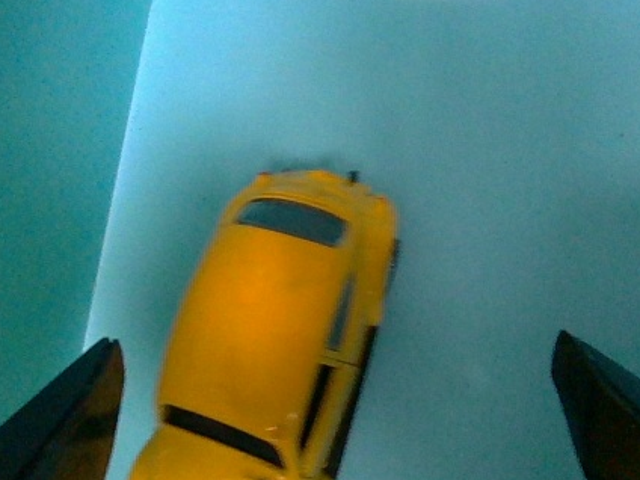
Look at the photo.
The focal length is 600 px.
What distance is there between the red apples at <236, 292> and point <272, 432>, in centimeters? Red apples not found
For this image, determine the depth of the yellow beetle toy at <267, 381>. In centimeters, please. 12.2 centimetres
